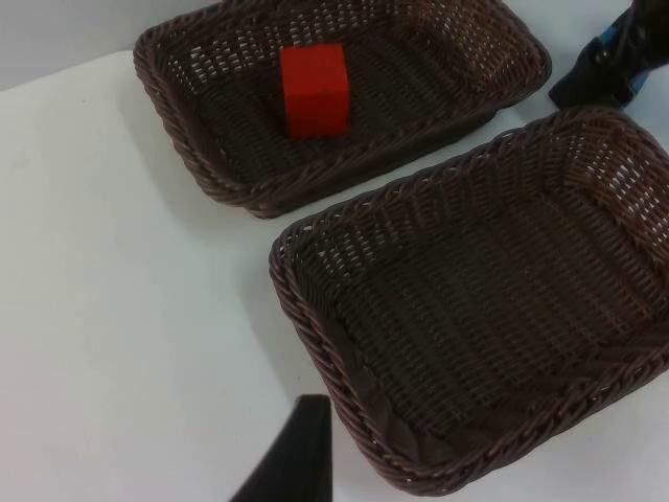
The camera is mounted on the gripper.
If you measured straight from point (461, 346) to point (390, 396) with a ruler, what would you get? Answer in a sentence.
From point (461, 346) to point (390, 396) it is 0.062 m.

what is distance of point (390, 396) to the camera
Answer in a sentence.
The z-distance from the camera to point (390, 396) is 0.420 m.

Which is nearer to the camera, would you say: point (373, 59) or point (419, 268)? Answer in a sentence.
Of point (419, 268) and point (373, 59), the one nearer the lens is point (419, 268).

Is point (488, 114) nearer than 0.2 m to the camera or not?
No.

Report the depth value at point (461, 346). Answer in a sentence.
The range from the camera to point (461, 346) is 0.440 m.

